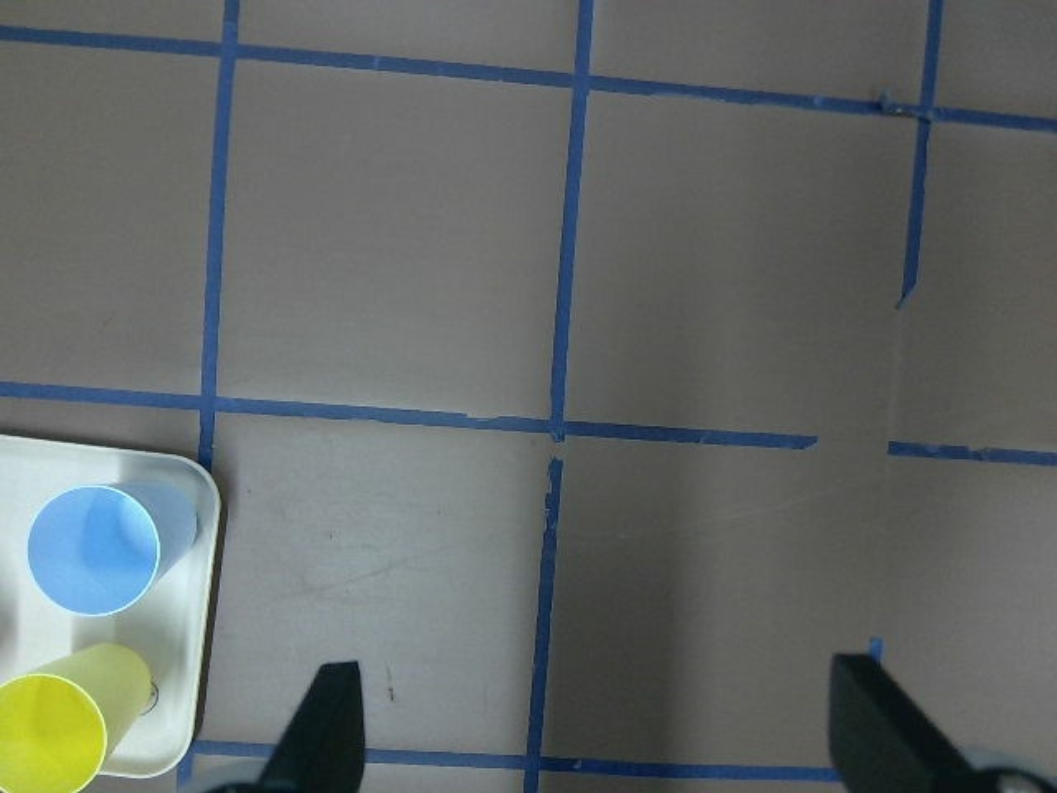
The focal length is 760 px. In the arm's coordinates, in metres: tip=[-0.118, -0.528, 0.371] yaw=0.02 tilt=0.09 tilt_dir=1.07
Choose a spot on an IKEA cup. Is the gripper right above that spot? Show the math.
IKEA cup: at (104, 541)
Going straight down, the gripper lands at: (527, 466)
Gap right in the image ≈ -0.262 m
Gap up in the image ≈ -0.037 m
Image right, in the arm's axes = (cos(yaw), sin(yaw)) = (cos(0.02), sin(0.02)) = (1.000, 0.020)
Image up, in the arm's axes = (-sin(yaw), cos(yaw)) = (-0.020, 1.000)
Move = gap right × image right + gap up × image up = -0.262 × (1.000, 0.020) + (-0.037) × (-0.020, 1.000) = (-0.261, -0.042) m
Target = tip + move = (-0.118, -0.528) + (-0.261, -0.042) = (-0.379, -0.570) m
Length of the move = √((-0.261)² + (-0.042)²) = 0.264 m
Lined up (within 0.02 m)? 0.264 ≥ 0.02, so no
